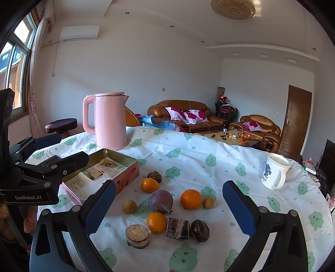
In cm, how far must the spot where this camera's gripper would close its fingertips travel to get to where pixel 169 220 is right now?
10.6

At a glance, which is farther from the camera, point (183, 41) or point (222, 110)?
point (222, 110)

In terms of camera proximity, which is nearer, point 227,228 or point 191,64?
point 227,228

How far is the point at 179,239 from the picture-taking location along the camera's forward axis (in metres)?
0.171

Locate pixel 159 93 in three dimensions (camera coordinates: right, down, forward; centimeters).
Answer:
(-23.3, -121.0, 289.6)

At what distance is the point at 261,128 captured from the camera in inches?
110.71

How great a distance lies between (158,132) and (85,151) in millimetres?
325

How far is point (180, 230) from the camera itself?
0.561 feet

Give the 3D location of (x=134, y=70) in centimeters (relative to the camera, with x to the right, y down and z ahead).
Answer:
(-73.5, -155.5, 233.9)

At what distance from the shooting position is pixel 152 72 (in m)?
2.601

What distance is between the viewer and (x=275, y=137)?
243.3 cm

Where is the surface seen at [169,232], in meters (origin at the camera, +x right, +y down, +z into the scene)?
(0.000, 0.142, 0.172)

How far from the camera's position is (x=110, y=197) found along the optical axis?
9.4cm

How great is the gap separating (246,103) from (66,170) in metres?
4.592

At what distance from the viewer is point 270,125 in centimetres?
276.7

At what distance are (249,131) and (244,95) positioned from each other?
165.5cm

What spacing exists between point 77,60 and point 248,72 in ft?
15.578

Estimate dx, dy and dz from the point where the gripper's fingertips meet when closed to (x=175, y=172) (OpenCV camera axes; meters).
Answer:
(0.018, 0.051, 0.251)

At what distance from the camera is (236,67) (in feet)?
11.442

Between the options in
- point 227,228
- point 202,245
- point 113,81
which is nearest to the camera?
point 202,245

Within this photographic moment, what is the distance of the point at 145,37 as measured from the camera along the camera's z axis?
2134 mm

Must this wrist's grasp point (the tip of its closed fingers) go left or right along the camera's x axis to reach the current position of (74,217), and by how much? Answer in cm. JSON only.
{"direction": "left", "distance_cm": 5.9}

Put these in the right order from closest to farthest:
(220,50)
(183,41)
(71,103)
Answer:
(71,103), (183,41), (220,50)

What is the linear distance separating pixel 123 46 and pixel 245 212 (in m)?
2.979

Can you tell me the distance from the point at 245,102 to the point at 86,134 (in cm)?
445.8

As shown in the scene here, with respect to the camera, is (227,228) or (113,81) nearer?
(227,228)

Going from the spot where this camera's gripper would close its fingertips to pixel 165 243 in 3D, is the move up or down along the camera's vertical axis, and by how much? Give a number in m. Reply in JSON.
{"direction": "down", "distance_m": 0.132}
